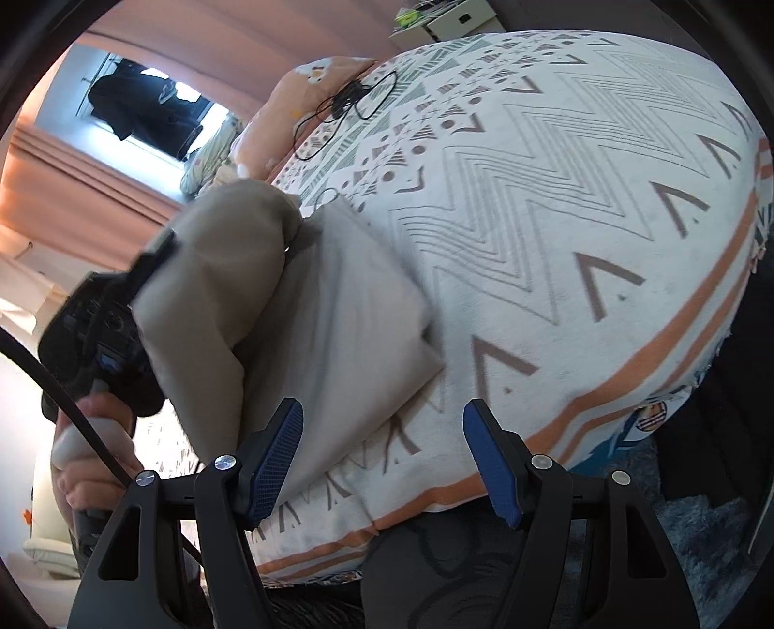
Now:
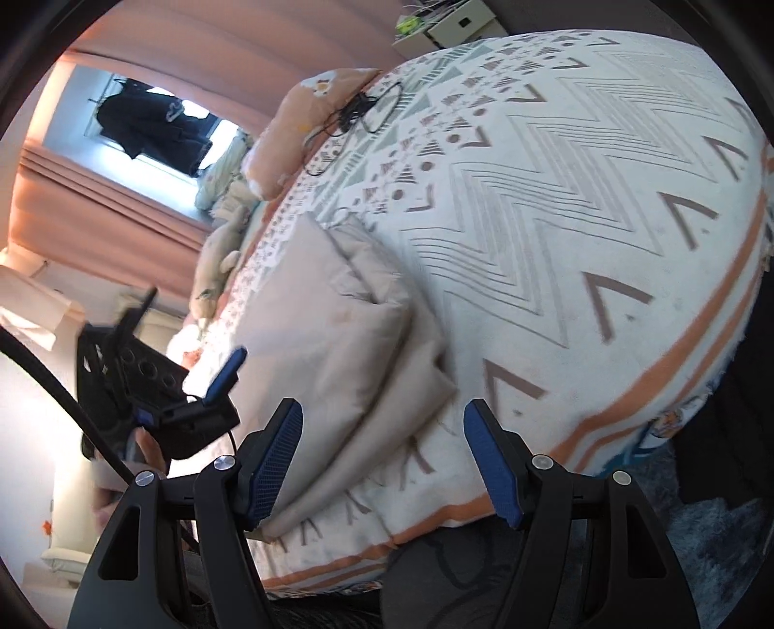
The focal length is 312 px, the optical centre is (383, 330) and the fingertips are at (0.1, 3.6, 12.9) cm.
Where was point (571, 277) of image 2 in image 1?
[563, 257]
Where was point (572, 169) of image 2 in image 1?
[566, 156]
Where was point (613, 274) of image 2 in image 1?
[604, 255]
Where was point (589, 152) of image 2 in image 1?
[583, 141]
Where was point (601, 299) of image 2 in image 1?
[592, 278]
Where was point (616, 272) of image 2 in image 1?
[607, 253]
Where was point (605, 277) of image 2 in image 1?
[597, 258]
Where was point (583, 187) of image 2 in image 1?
[576, 174]
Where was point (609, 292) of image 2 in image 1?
[600, 272]
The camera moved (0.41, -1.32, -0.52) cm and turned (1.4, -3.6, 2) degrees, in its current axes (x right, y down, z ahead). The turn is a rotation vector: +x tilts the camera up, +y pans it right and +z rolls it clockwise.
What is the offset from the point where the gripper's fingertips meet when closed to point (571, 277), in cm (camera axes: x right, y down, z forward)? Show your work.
Match in image 1: (563, 257)
Lens distortion: too large to triangulate
Estimated depth ~ 16.9 cm
Right of the camera ~ 11.9 cm
Down from the camera ~ -3.3 cm
From the fingertips = (right, down, depth) - fingertips = (11.9, -3.3, 16.9) - (0.1, 3.6, 12.9) = (11.8, -6.9, 4.0) cm
Would the fingertips close on that exact spot? no
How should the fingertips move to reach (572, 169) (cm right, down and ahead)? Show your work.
Match in image 1: (566, 156)
Lens distortion: too large to triangulate
Estimated depth ~ 19.0 cm
Right of the camera ~ 15.1 cm
Down from the camera ~ -12.8 cm
From the fingertips = (right, down, depth) - fingertips = (15.1, -12.8, 19.0) - (0.1, 3.6, 12.9) = (15.0, -16.4, 6.1) cm
Would the fingertips close on that exact spot? no
